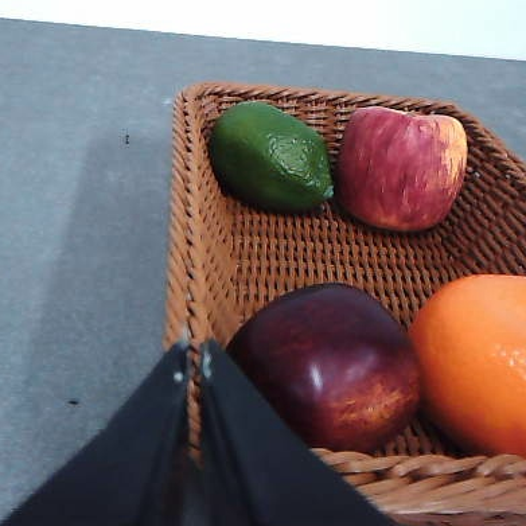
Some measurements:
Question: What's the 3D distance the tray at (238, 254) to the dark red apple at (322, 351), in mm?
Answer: 139

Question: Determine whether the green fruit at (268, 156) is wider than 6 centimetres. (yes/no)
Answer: yes

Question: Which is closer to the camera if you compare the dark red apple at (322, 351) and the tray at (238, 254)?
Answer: dark red apple

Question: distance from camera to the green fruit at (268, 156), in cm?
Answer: 35

